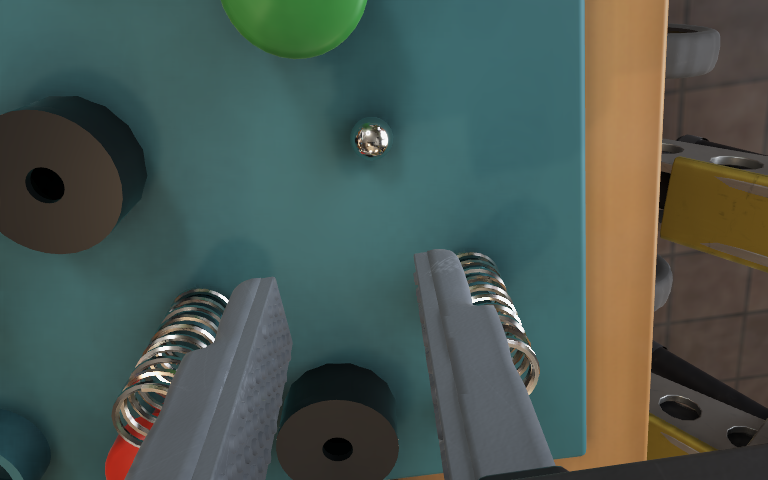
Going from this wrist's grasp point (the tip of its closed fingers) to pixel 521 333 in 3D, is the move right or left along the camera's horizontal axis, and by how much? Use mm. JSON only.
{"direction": "right", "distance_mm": 48}

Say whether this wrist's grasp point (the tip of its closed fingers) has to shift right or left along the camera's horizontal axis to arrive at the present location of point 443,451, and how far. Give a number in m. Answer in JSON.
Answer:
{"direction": "right", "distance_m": 0.017}

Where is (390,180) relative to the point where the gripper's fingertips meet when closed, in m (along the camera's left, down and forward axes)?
(-0.010, -0.035, 0.060)

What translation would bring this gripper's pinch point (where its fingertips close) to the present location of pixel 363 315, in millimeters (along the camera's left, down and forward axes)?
(0, 14, 81)

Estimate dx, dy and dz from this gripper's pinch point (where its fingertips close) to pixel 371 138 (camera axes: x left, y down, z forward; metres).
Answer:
(-0.004, -0.046, 0.040)

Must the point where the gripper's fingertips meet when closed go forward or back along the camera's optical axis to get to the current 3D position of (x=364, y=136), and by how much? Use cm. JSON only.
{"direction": "forward", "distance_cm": 4.0}

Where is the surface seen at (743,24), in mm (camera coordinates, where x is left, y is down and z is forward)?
(-568, -341, 968)

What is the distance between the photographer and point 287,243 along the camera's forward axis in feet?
0.723

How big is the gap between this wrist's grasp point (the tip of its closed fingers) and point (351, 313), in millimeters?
82

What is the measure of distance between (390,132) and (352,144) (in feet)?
0.042

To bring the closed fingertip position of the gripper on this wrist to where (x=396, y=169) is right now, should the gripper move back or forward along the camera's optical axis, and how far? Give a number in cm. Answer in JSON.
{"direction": "forward", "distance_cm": 5.8}

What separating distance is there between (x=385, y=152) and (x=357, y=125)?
0.040ft

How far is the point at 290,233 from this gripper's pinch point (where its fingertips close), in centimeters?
7.4

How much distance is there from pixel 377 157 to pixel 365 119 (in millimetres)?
13

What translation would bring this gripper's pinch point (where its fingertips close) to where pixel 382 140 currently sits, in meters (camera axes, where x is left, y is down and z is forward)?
(-0.008, -0.046, 0.041)

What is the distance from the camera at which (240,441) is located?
102mm

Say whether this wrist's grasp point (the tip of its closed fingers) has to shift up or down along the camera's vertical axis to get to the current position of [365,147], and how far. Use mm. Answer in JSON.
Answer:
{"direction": "up", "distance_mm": 44}

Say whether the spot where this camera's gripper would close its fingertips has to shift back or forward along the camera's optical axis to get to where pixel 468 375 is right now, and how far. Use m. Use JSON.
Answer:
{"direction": "back", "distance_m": 0.053}

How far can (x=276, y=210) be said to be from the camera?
21.5 centimetres

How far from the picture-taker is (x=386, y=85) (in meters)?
0.199
